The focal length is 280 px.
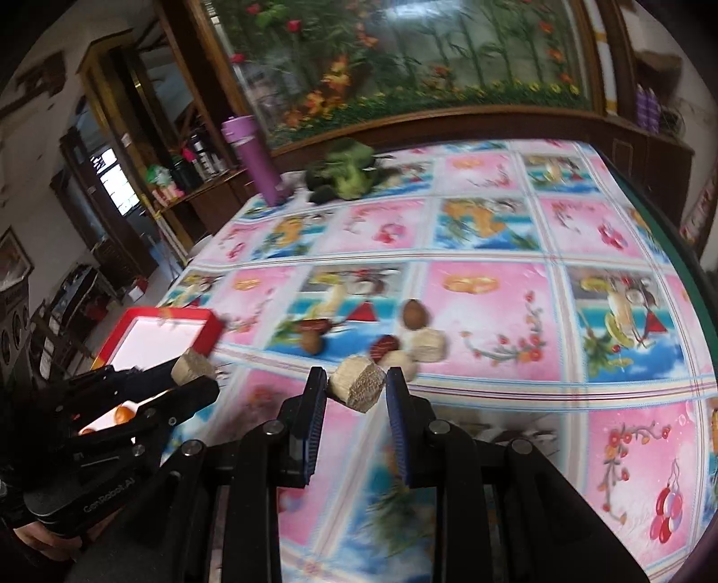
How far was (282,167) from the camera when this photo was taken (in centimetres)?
131.7

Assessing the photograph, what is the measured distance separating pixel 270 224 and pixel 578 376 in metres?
0.498

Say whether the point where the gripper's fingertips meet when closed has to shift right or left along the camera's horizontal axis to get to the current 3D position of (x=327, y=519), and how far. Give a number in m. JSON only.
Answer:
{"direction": "left", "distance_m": 0.019}

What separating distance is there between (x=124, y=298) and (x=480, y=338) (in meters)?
4.034

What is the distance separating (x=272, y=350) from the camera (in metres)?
0.254

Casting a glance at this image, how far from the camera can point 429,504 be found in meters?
0.126

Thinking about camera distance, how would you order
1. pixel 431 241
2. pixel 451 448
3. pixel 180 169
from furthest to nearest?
1. pixel 180 169
2. pixel 431 241
3. pixel 451 448

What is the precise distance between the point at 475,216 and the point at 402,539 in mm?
327

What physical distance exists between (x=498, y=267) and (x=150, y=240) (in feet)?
13.699

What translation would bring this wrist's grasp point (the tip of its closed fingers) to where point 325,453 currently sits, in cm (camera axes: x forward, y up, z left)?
(4.0, -6.7, 2.2)

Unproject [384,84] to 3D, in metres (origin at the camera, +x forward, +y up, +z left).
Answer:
(0.956, 0.988, -0.131)

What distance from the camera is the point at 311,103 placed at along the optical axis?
3.444 ft

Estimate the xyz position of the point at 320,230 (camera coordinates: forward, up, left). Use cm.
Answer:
(39.0, 10.6, 5.1)

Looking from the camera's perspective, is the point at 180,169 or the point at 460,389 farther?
the point at 180,169

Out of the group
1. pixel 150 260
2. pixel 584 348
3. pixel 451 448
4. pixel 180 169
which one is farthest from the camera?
pixel 150 260

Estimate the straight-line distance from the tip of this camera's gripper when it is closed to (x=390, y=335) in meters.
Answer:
0.085

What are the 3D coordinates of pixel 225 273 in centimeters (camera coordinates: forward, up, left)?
(40.5, 4.7, 20.7)

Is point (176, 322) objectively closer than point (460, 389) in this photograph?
No

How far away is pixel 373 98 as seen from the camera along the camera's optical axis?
1.021 meters

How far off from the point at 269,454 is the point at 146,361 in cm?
35.3

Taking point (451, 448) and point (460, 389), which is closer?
point (451, 448)

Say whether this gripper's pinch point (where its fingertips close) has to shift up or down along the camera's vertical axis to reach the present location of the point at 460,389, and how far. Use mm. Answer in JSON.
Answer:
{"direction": "down", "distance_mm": 22}

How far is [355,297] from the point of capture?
10.64 inches

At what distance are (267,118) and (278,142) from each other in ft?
0.535

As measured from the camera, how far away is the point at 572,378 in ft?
0.473

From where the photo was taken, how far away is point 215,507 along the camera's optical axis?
0.055 metres

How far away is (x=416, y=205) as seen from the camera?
0.359 metres
